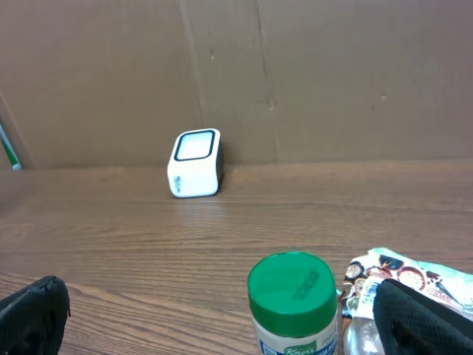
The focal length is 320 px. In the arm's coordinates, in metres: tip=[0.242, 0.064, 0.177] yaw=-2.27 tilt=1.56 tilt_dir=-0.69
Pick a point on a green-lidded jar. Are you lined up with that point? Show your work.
Green-lidded jar: at (292, 296)
Spot straight below the gripper: below the picture
Offset right in the picture ≈ 0.030 m
Offset up in the picture ≈ 0.097 m
Picture right, in the arm's axes = (cos(yaw), sin(yaw)) = (cos(-2.27), sin(-2.27)) = (-0.644, -0.765)
Picture up, in the arm's axes = (-sin(yaw), cos(yaw)) = (0.765, -0.644)
Move = offset right × picture right + offset up × picture up = 0.030 × (-0.644, -0.765) + 0.097 × (0.765, -0.644) = (0.055, -0.085) m
New position = tip + move = (0.242, 0.064) + (0.055, -0.085) = (0.297, -0.021) m
Distance to move = √(0.055² + (-0.085)²) = 0.101 m
Lined up (within 0.02 m)? 0.101 ≥ 0.02, so no
